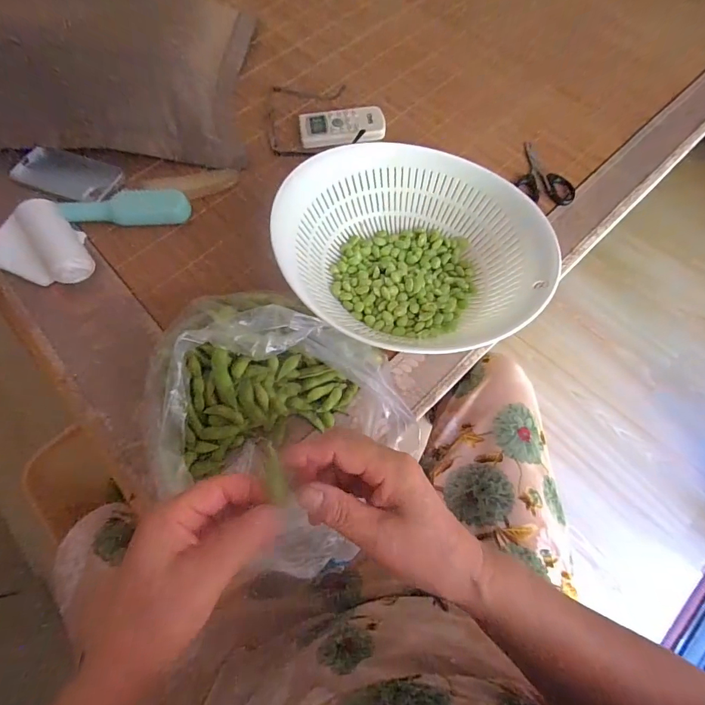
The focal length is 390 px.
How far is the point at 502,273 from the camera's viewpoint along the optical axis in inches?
17.33

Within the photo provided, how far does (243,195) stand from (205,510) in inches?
17.13

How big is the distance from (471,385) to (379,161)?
289 millimetres

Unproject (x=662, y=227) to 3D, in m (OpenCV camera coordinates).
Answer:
(0.844, -0.340, 1.068)

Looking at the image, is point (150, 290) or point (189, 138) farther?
point (189, 138)

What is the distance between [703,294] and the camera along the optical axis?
105.9 centimetres

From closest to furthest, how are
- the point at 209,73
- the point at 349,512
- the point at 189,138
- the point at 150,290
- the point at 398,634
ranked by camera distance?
1. the point at 349,512
2. the point at 398,634
3. the point at 150,290
4. the point at 189,138
5. the point at 209,73

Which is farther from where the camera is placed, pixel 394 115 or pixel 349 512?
pixel 394 115

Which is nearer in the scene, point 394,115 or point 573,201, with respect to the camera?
point 573,201

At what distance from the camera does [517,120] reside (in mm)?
590

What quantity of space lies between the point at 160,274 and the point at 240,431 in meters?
0.244

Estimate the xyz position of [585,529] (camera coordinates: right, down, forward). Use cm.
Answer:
(50.6, 38.6, 85.4)

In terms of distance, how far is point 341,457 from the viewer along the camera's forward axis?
0.824 feet

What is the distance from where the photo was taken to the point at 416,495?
0.802ft

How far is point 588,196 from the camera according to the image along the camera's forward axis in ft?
1.746

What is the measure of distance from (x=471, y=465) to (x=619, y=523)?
64.2 cm

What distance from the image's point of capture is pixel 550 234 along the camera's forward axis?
1.287 ft

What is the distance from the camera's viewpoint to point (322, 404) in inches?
16.26

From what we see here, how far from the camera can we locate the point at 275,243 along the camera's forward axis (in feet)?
1.312

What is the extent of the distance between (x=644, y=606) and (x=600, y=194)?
80.7 cm

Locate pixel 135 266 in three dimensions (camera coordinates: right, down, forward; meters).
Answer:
(-0.277, -0.109, 0.502)

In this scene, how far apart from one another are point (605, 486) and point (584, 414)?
0.169 metres

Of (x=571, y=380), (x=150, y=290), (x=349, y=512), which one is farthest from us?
(x=571, y=380)
